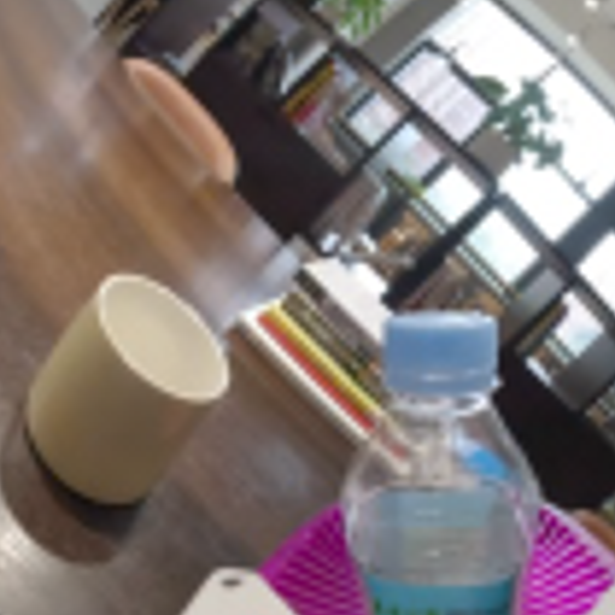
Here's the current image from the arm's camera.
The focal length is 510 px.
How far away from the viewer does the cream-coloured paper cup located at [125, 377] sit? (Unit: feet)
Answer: 0.7
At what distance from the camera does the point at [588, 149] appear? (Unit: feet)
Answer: 17.6
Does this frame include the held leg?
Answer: No
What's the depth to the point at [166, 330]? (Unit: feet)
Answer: 0.9
